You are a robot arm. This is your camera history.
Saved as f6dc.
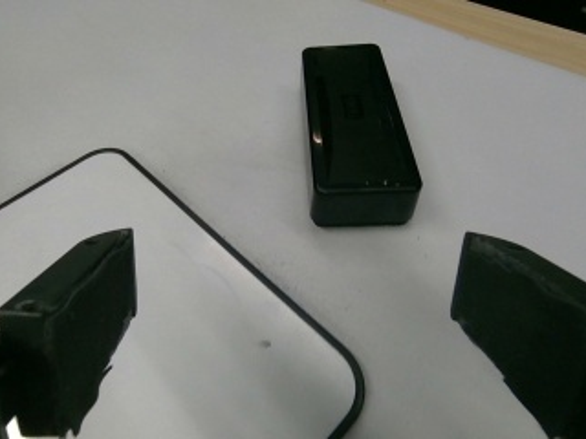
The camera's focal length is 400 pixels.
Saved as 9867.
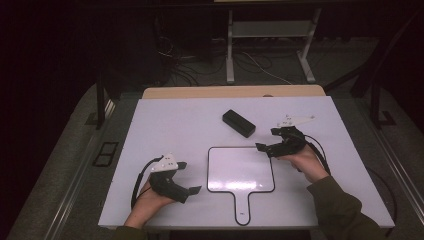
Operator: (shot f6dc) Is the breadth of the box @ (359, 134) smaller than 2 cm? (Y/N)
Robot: N
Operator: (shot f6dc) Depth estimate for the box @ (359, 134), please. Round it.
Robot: approx. 20 cm
